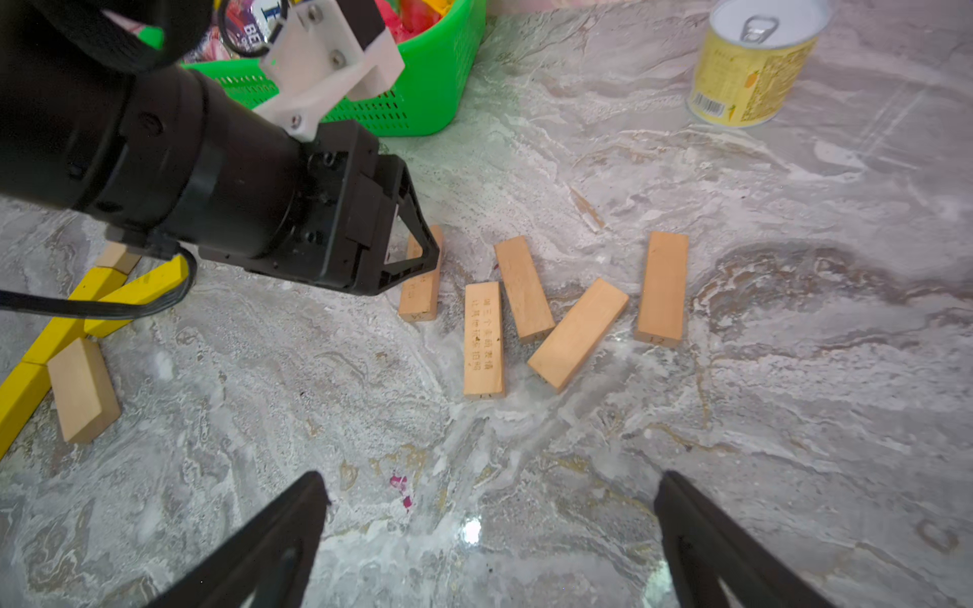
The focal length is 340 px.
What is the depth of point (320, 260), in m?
0.135
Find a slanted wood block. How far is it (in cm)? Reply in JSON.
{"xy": [667, 262], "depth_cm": 22.8}
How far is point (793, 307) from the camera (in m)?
0.214
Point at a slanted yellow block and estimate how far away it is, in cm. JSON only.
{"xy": [160, 279], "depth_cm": 30.9}
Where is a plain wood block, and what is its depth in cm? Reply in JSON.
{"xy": [579, 332], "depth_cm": 21.7}
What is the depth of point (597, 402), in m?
0.211
